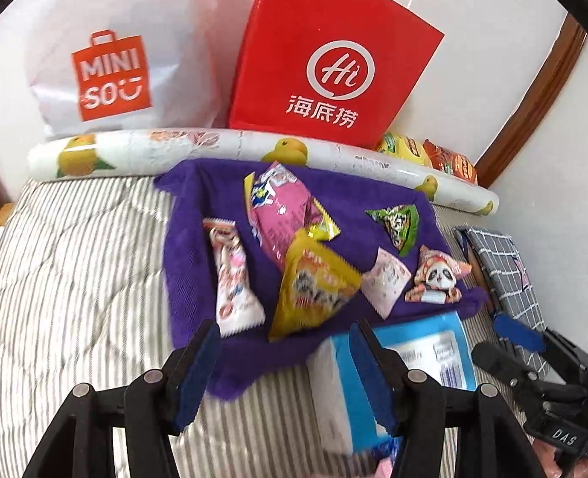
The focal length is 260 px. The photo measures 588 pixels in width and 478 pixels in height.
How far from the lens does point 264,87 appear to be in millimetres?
274

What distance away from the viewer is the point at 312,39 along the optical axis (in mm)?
227

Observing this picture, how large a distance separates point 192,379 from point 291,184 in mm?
194

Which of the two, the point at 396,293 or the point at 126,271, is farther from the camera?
the point at 396,293

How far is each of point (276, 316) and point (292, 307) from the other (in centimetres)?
1.9

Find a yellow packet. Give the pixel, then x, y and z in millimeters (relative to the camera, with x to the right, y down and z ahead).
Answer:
(311, 290), at (12, 36, 182)

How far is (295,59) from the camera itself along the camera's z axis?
0.247m

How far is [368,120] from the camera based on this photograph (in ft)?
1.089

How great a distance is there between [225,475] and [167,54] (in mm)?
369

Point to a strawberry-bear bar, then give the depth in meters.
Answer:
(232, 277), 0.207 meters

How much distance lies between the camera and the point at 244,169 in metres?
0.286

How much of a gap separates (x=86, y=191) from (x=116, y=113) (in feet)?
0.322

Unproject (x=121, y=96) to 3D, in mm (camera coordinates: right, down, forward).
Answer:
(-177, -154, 201)

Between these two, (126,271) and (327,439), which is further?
(126,271)

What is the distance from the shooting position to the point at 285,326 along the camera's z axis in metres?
0.192

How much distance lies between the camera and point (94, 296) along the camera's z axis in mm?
179

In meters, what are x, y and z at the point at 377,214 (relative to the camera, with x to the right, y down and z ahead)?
(0.112, -0.034, 0.341)

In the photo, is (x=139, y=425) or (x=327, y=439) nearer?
(x=139, y=425)

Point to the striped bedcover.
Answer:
(76, 286)

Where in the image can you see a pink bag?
[285,213]

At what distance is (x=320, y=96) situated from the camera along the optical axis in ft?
0.966
